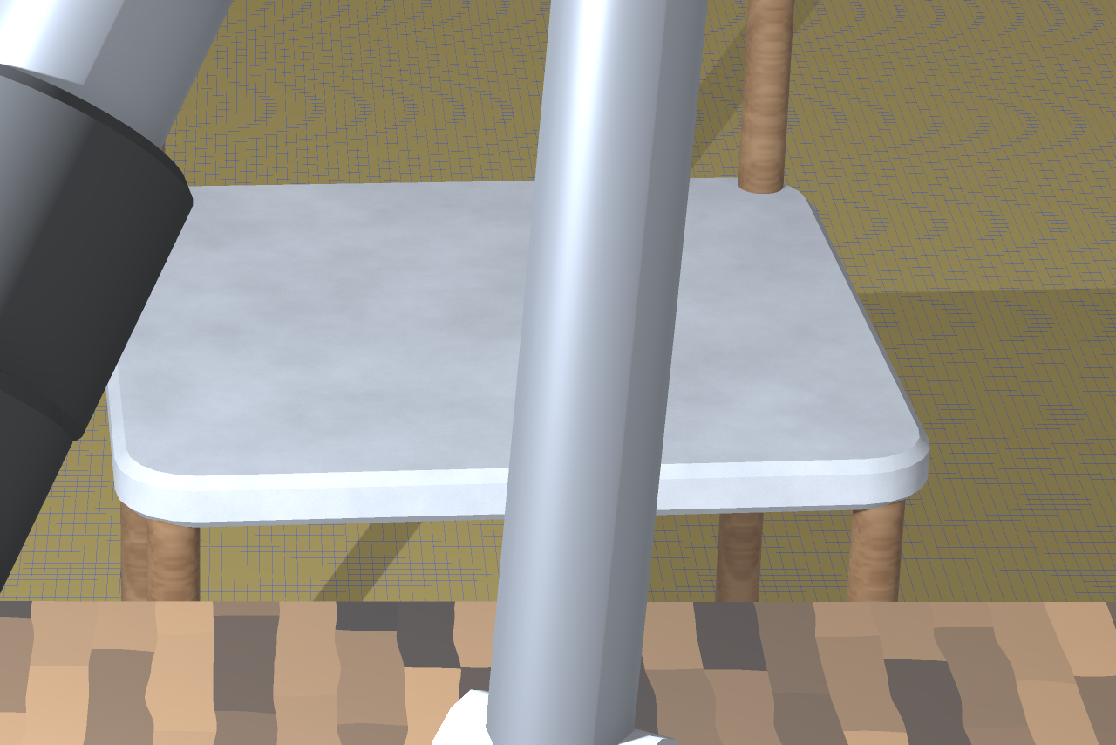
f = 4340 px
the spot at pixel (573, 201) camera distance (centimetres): 118.2
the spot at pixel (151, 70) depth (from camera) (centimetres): 85.0
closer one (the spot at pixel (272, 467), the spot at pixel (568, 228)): spot at pixel (568, 228)
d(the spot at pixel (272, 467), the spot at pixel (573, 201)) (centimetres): 111.2
